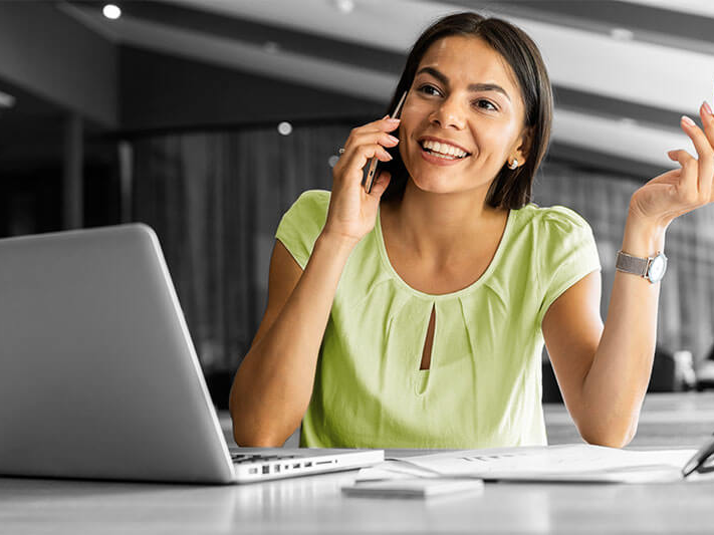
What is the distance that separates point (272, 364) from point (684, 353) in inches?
285

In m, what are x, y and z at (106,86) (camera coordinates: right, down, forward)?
(-2.03, -1.47, 7.57)

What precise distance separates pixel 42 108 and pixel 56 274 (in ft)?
21.8

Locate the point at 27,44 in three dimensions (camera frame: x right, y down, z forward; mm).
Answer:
(-2221, -1503, 6282)

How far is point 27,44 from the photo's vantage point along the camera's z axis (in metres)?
6.28

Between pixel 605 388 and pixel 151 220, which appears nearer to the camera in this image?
pixel 605 388

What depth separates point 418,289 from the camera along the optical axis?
1.45m

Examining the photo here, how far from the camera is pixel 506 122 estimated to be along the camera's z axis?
1425 millimetres

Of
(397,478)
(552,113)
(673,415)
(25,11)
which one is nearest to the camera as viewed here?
(397,478)

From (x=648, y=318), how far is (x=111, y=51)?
283 inches

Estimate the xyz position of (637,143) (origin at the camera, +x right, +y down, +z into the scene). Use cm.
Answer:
(235, -105, 778)

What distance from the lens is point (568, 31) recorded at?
214 inches

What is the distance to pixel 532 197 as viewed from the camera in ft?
5.19

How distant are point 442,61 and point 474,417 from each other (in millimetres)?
543

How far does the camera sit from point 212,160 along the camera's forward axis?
797 cm

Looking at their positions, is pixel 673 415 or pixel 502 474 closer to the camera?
pixel 502 474

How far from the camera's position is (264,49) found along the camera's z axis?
22.5ft

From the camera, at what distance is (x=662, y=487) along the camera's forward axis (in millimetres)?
659

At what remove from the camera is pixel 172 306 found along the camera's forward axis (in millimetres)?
665

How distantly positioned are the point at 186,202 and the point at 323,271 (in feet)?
22.7

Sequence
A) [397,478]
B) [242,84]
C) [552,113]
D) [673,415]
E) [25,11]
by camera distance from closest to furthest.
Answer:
[397,478] < [552,113] < [673,415] < [25,11] < [242,84]

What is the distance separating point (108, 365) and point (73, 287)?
7 cm

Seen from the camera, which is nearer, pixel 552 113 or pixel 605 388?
pixel 605 388
